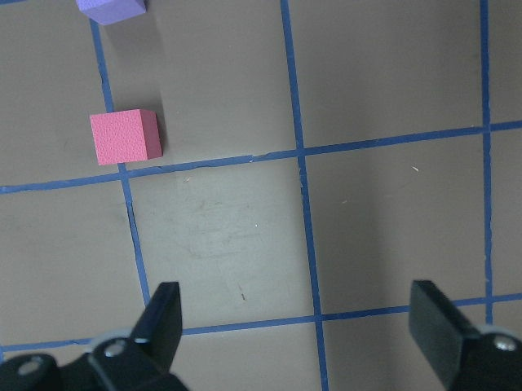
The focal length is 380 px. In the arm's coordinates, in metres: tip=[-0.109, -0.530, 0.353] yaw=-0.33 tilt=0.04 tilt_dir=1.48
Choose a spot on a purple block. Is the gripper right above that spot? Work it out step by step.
Purple block: pixel (122, 12)
Going straight down, the gripper lands at: (285, 179)
Gap right in the image ≈ -0.192 m
Gap up in the image ≈ 0.207 m
Image right, in the arm's axes = (cos(yaw), sin(yaw)) = (cos(-0.33), sin(-0.33)) = (0.946, -0.324)
Image up, in the arm's axes = (-sin(yaw), cos(yaw)) = (0.324, 0.946)
Move = gap right * image right + gap up * image up = -0.192 * (0.946, -0.324) + 0.207 * (0.324, 0.946) = (-0.115, 0.258) m
Goal = tip + move = (-0.109, -0.530) + (-0.115, 0.258) = (-0.224, -0.272) m
Distance to move = sqrt((-0.115)^2 + 0.258^2) = 0.282 m
Lined up (within 0.02 m)? 0.282 >= 0.02, so no
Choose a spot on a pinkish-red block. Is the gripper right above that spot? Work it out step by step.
Pinkish-red block: pixel (126, 136)
Going straight down, the gripper lands at: (285, 179)
Gap right in the image ≈ -0.185 m
Gap up in the image ≈ 0.060 m
Image right, in the arm's axes = (cos(yaw), sin(yaw)) = (cos(-0.33), sin(-0.33)) = (0.946, -0.324)
Image up, in the arm's axes = (-sin(yaw), cos(yaw)) = (0.324, 0.946)
Move = gap right * image right + gap up * image up = -0.185 * (0.946, -0.324) + 0.060 * (0.324, 0.946) = (-0.156, 0.117) m
Goal = tip + move = (-0.109, -0.530) + (-0.156, 0.117) = (-0.265, -0.413) m
Distance to move = sqrt((-0.156)^2 + 0.117^2) = 0.195 m
Lined up (within 0.02 m)? 0.195 >= 0.02, so no
